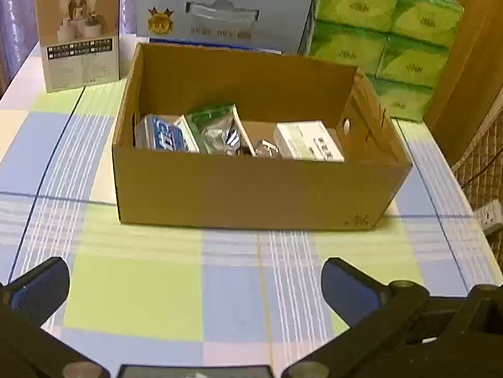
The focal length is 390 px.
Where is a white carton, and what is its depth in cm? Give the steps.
Pixel: (308, 142)
Edges: (274, 140), (335, 141)
Apparent span = sqrt((335 - 274)^2 + (141 - 140)^2) = 61 px
Actual span ≈ 8.4 cm
Depth = focal length * actual span / apparent span = 390 * 8.4 / 61 = 53.7 cm
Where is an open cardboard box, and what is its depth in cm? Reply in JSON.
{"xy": [251, 194], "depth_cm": 41.9}
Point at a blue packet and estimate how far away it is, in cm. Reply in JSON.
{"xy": [166, 138], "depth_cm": 43.8}
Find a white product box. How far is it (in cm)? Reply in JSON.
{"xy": [76, 28], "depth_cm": 56.0}
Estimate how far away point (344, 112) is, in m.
0.588
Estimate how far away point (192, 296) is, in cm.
40.4
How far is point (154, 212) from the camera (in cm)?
44.5
